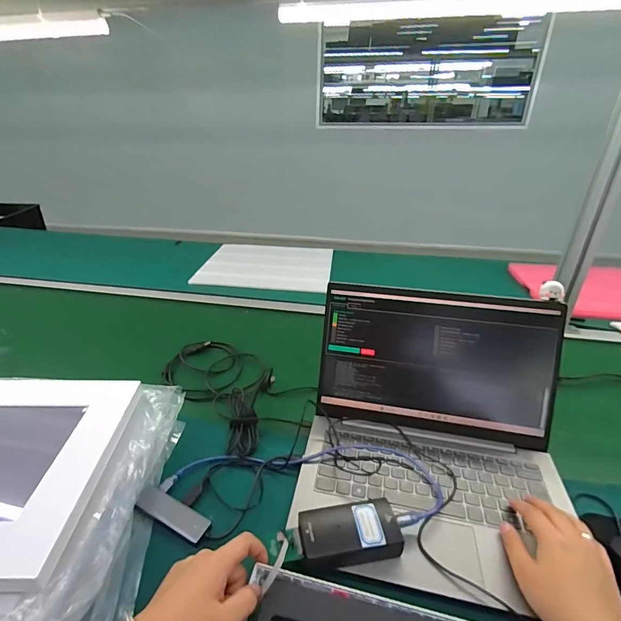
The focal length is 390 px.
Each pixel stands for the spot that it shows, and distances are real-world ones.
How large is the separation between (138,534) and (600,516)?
1.806ft

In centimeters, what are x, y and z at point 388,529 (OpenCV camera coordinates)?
(8.1, 23.0, 42.0)

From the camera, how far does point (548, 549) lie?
1.293 feet

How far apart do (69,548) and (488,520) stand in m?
0.451

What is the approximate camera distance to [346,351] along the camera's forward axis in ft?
1.953

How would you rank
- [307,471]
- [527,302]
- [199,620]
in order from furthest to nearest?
[527,302]
[307,471]
[199,620]

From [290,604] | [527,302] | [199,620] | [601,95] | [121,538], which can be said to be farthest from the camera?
[601,95]

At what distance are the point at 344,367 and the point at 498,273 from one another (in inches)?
32.83

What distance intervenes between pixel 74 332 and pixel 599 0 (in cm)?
124.1

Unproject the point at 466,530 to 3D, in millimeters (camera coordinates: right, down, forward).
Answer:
(175, 249, 456)

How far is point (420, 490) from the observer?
500 millimetres

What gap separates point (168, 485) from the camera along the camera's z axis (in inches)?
19.80

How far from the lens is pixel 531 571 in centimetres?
39.5

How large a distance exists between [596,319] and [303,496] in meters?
0.835

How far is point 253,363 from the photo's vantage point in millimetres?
753

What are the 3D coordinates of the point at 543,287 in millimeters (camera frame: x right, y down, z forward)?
(319, -32, 553)

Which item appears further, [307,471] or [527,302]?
[527,302]

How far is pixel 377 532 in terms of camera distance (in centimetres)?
41.5

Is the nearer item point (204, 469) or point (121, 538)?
point (121, 538)

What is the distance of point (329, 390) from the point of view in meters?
0.604

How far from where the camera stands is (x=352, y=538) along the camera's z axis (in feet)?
1.352

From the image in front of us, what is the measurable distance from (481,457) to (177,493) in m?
0.412
